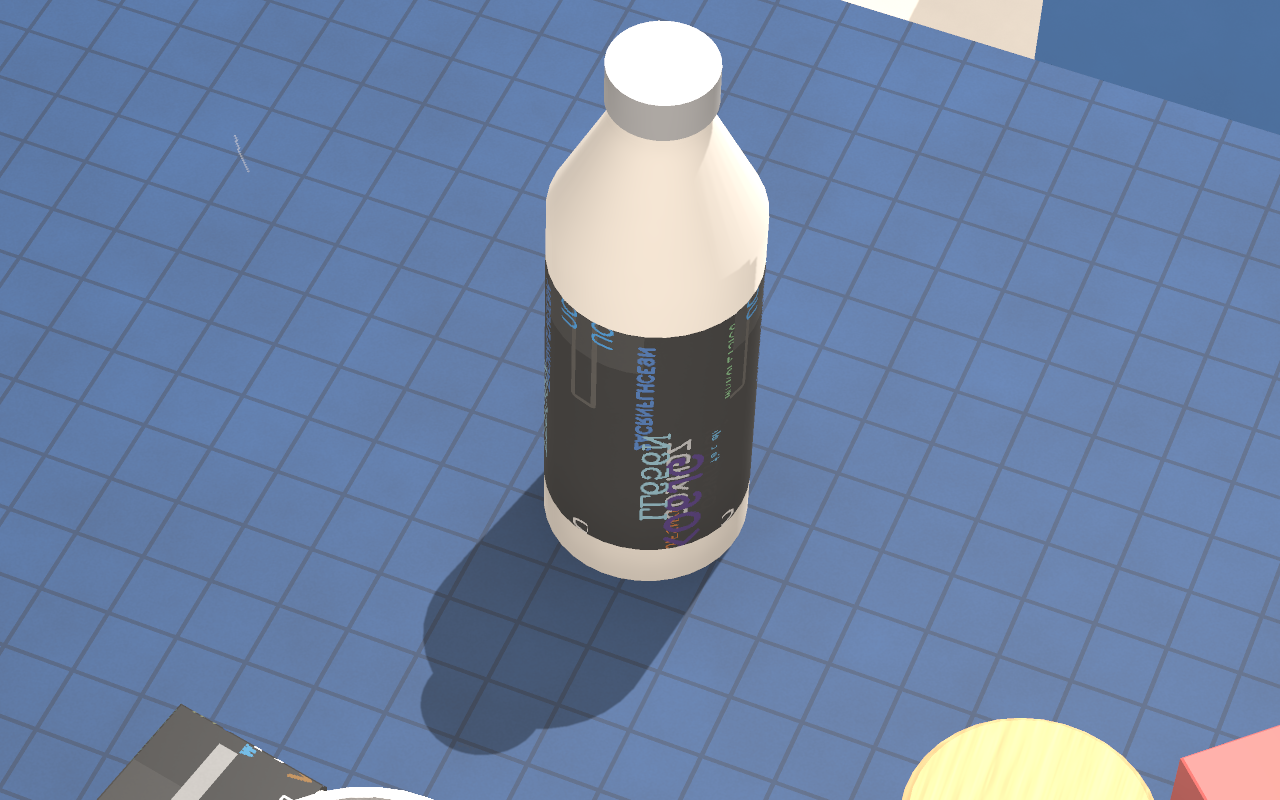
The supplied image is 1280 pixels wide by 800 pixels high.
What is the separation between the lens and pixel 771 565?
1.099 m

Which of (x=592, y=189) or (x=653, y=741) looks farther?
(x=653, y=741)

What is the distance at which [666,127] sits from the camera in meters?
0.968

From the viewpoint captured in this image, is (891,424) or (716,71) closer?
(716,71)

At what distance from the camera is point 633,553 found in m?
1.085

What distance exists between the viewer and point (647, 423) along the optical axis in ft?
3.406

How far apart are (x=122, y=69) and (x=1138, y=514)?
0.355 metres

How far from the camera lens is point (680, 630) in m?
1.084

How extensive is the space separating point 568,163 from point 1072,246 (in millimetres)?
229

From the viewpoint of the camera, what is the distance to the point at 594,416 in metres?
1.043

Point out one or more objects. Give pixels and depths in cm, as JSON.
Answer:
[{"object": "bottle", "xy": [653, 317], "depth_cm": 100.3}]

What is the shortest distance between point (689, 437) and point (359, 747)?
0.126m

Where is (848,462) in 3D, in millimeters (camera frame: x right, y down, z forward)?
(61, 18, 1123)

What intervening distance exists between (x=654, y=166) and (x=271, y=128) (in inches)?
9.97

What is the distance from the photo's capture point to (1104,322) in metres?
1.160

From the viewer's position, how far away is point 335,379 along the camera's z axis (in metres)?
1.139

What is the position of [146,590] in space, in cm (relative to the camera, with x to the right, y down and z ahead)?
(-14.1, 5.4, 108.8)

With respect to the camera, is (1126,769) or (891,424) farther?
(891,424)
